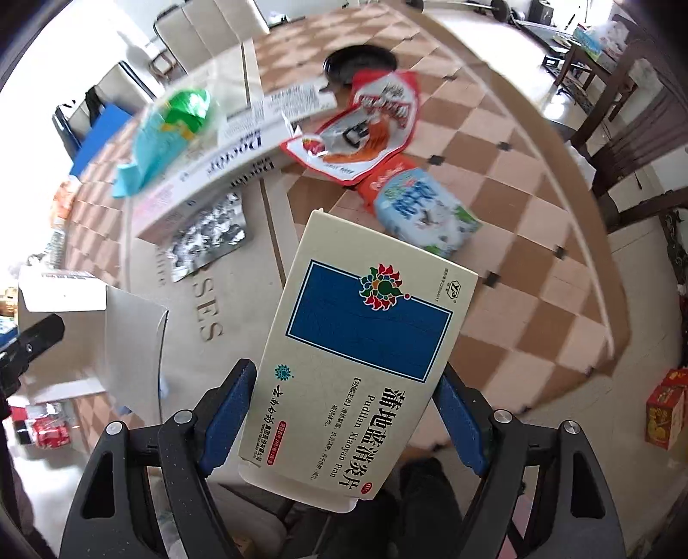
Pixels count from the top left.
Input: What's the distance to the surface at 514,177 from the camera position? Answer in cm. Answer in JSON.
Output: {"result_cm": 20.0}
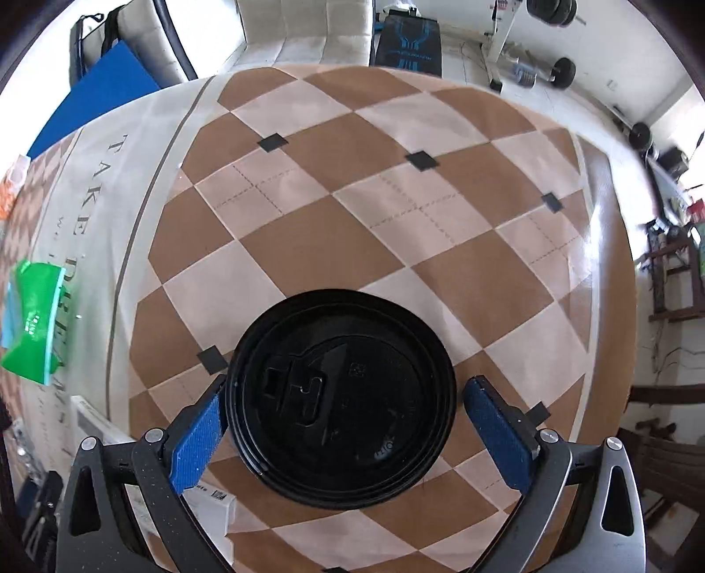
Input: What's the distance to the surface at 489,491 from the camera position? Answer in cm. Answer in JSON.
Output: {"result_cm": 10.0}
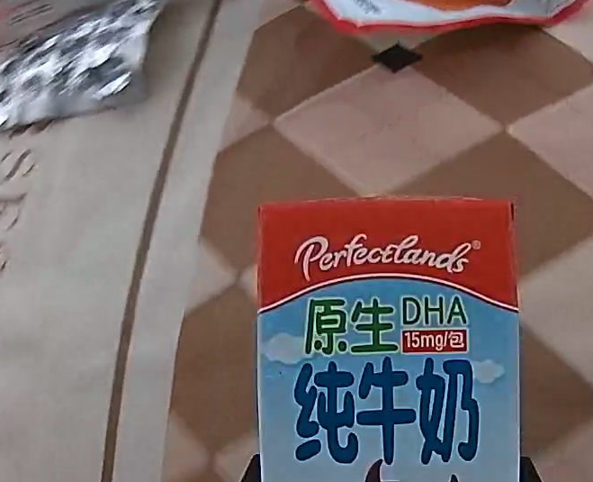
Input: What's the distance to the surface at 419,385 from the camera position? Answer in cm. Answer in JSON.
Output: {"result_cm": 9.3}
